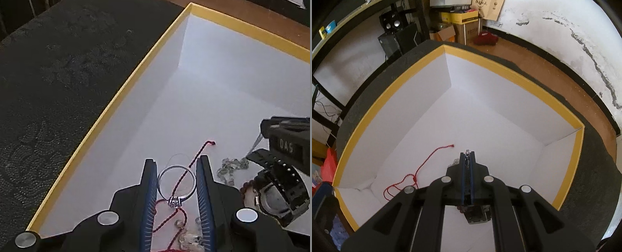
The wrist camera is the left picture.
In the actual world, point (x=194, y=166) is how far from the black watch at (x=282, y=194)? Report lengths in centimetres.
10.4 centimetres.

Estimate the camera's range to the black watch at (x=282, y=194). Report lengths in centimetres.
22.4 centimetres.

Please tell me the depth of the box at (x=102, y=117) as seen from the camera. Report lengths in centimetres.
19.4 centimetres.

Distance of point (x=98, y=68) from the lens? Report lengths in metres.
0.367 metres.

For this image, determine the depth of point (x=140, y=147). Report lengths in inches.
11.9 inches.

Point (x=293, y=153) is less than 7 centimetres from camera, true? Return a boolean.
False

